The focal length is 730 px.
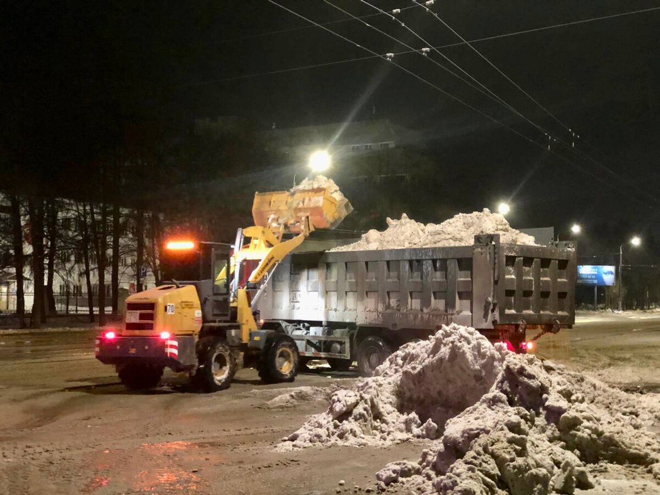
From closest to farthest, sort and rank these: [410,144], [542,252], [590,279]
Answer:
[542,252]
[410,144]
[590,279]

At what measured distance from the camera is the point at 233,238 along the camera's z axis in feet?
116

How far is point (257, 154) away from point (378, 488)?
41.0 meters

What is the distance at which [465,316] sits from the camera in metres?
14.0

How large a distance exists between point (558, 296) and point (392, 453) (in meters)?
7.85

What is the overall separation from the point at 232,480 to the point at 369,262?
8.89 m

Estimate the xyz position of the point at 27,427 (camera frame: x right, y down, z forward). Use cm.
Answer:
(-415, 247, 1002)

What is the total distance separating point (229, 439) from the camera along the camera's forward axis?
9227 millimetres

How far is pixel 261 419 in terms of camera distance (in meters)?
10.8

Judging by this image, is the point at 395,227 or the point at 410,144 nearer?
the point at 395,227

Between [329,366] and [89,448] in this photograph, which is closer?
[89,448]

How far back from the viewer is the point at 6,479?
718cm

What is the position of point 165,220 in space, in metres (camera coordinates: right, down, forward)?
(-9.18, -1.49, 40.88)

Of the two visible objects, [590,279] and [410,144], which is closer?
[410,144]

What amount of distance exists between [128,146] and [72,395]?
1150 inches

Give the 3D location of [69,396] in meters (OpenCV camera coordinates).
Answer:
(-4.58, 2.62, 12.86)

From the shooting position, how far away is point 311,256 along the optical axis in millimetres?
16703

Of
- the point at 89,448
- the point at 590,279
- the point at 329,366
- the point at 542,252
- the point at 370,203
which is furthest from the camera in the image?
the point at 590,279

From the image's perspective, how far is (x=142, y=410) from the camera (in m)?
11.6

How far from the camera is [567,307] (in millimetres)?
15055

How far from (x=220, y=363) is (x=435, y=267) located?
182 inches

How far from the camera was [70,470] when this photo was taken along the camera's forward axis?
24.9ft

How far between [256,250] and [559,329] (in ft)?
21.3
